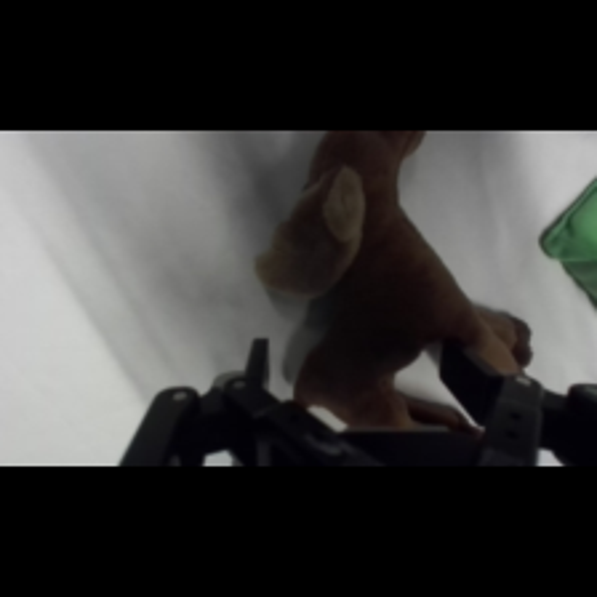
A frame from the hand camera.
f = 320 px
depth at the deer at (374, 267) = 0.150 meters
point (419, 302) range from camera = 0.147 meters
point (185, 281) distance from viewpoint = 0.193 meters
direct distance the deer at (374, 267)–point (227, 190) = 0.095 meters
